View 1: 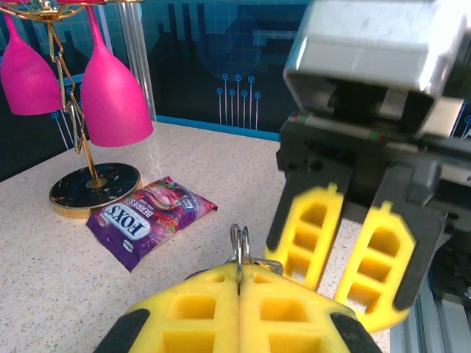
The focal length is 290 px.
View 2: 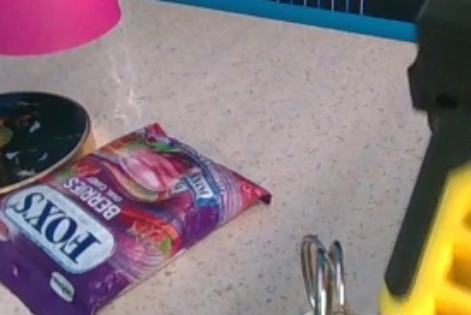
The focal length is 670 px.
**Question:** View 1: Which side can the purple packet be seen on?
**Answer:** left

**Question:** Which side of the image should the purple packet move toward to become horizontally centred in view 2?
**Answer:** right

